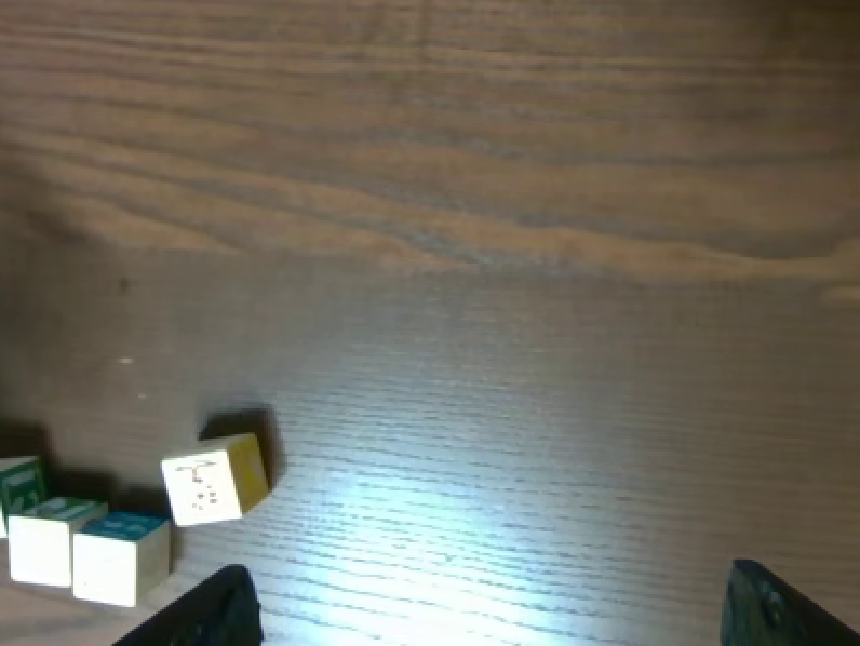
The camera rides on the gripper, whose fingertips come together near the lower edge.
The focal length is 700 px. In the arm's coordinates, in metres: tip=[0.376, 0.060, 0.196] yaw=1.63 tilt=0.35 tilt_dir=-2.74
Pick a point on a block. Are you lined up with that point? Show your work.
Block: at (122, 543)
Where the gripper would land: (540, 401)
Error right in the picture ≈ -0.178 m
Error up in the picture ≈ -0.063 m
Picture right, in the arm's axes = (cos(yaw), sin(yaw)) = (cos(1.63), sin(1.63)) = (-0.059, 0.998)
Picture up, in the arm's axes = (-sin(yaw), cos(yaw)) = (-0.998, -0.059)
Move = error right * picture right + error up * picture up = -0.178 * (-0.059, 0.998) + (-0.063) * (-0.998, -0.059) = (0.073, -0.174) m
Goal = tip + move = (0.376, 0.060) + (0.073, -0.174) = (0.449, -0.114) m
Distance to move = sqrt(0.073^2 + (-0.174)^2) = 0.189 m
Lined up (within 0.02 m)? 0.189 >= 0.02, so no
